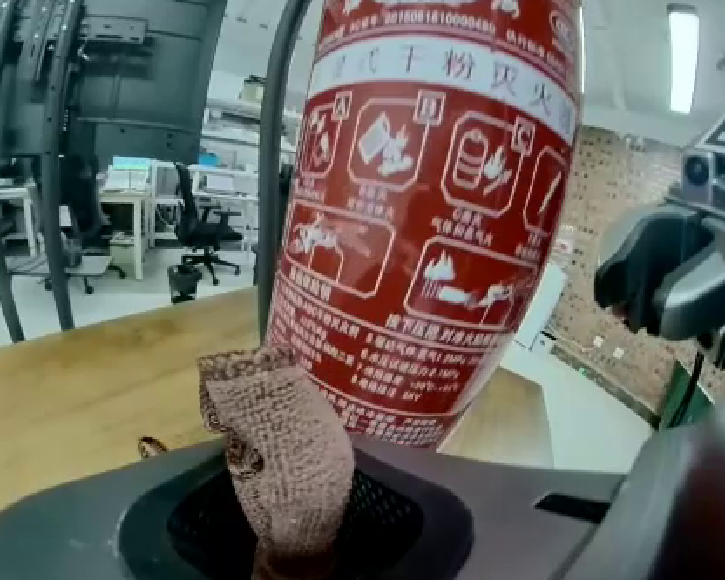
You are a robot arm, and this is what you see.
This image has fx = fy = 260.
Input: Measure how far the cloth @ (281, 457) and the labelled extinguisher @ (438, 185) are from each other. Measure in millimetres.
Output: About 88 mm
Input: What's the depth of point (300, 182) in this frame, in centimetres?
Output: About 9.4 cm
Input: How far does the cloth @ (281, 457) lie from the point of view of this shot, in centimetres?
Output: About 6.5 cm
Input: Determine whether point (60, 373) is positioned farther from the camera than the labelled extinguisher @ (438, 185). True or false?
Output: True
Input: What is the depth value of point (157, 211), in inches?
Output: About 91.0 in
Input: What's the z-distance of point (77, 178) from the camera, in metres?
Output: About 0.992 m
